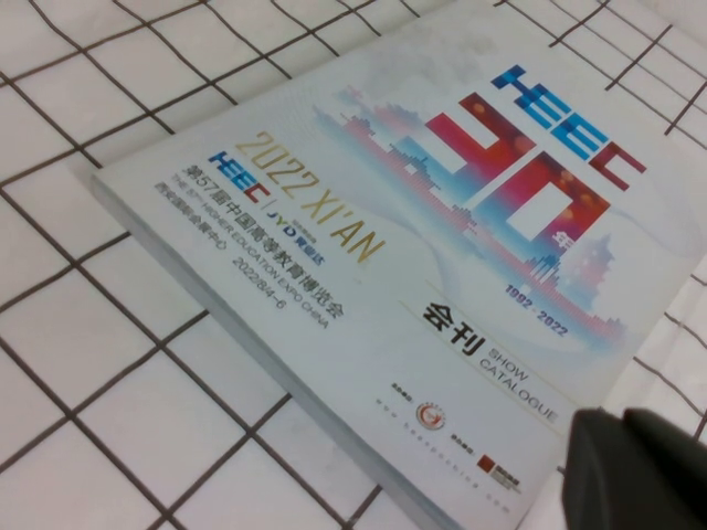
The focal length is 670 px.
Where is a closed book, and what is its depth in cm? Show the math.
Location: (387, 232)
Endpoints: (293, 82), (607, 395)
Size in the image = sqrt((607 - 293)**2 + (395 - 82)**2) = 443 px
True size ~ 21.5 cm
Distance from the camera = focal length * true size / size in the image = 670 * 21.5 / 443 = 32.5 cm
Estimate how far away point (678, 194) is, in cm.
39.6
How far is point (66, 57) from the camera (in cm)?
32.3
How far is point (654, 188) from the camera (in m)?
0.39
